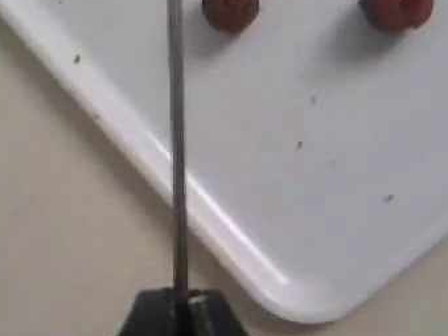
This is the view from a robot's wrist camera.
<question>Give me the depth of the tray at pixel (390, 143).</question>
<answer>Its depth is about 288 mm.</answer>
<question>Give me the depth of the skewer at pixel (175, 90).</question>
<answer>Its depth is about 301 mm.</answer>
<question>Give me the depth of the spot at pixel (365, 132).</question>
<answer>Its depth is about 289 mm.</answer>
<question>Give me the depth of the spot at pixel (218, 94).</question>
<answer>Its depth is about 298 mm.</answer>
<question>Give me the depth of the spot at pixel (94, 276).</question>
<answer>Its depth is about 316 mm.</answer>
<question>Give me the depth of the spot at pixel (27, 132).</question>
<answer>Its depth is about 318 mm.</answer>
